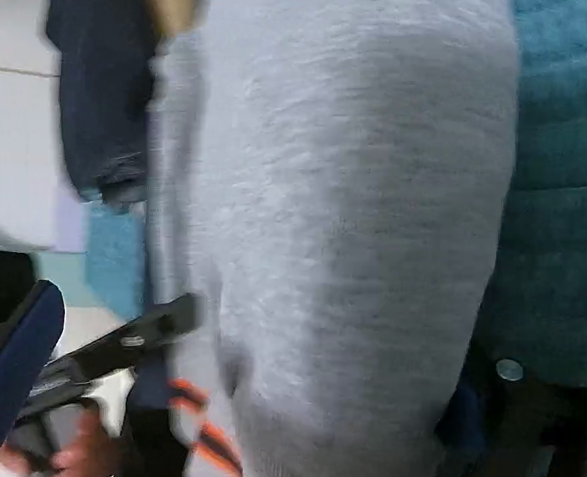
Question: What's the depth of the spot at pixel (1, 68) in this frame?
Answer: 56 centimetres.

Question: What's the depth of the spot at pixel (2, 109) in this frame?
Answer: 57 centimetres.

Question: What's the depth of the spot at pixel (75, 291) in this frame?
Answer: 67 centimetres.

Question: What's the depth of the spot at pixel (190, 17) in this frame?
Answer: 31 centimetres.

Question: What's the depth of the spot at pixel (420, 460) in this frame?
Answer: 9 centimetres.

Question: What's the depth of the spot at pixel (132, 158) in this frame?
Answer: 27 centimetres.

